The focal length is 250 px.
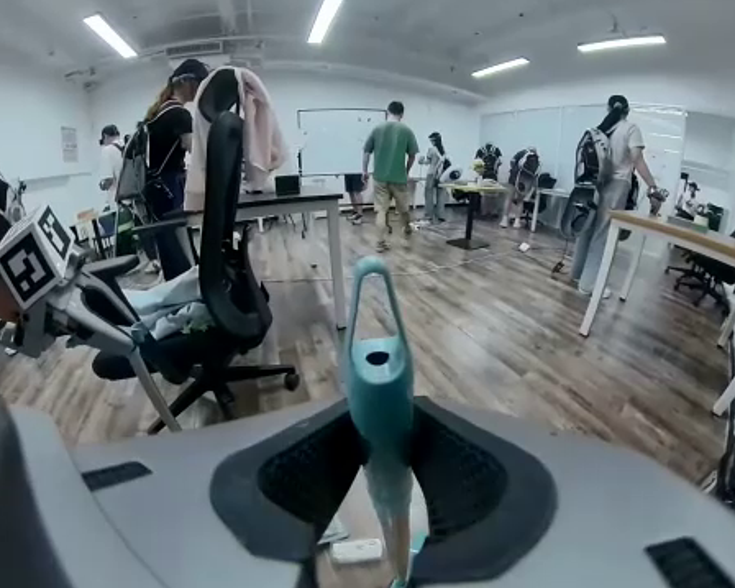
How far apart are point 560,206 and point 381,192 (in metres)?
3.56

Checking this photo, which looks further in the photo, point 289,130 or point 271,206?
point 289,130

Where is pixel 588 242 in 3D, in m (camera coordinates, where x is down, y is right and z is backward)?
(-0.412, 1.842, -1.599)

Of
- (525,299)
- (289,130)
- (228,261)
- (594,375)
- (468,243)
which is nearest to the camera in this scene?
(228,261)

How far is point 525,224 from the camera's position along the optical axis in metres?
4.01

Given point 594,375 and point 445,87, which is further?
point 445,87

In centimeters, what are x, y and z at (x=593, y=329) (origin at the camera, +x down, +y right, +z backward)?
(25.4, 144.3, -123.8)

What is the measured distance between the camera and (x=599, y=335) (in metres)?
1.17

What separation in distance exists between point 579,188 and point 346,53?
4.46 meters

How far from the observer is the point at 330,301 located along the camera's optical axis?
5.806 feet

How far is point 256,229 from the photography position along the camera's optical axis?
4.00 m

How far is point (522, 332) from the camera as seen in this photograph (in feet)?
4.28

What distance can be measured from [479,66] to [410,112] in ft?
6.39

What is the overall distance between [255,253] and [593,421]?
3268 mm

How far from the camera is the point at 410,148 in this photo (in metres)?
2.49

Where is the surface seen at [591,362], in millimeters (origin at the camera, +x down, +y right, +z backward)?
(385, 1173, -1007)

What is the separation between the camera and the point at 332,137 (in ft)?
9.98

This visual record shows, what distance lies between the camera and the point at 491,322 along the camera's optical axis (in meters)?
1.42

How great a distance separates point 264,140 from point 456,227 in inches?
144.31

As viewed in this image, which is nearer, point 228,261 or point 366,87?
point 228,261

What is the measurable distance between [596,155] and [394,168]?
6.449 feet

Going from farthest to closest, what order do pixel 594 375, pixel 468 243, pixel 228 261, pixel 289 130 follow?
pixel 289 130
pixel 468 243
pixel 594 375
pixel 228 261

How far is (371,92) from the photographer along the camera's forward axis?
13.612 feet
